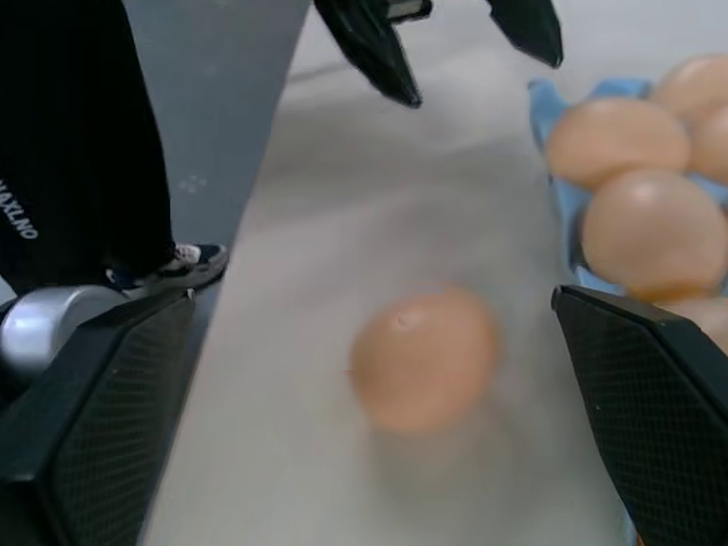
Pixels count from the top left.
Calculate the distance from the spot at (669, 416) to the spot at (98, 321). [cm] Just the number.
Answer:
7.9
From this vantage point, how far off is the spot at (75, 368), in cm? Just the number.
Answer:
6.5
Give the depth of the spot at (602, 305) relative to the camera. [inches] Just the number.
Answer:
3.4
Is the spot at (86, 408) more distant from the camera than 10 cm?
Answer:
no
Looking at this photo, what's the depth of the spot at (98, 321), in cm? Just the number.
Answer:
7.7
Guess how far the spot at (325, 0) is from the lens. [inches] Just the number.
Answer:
9.4
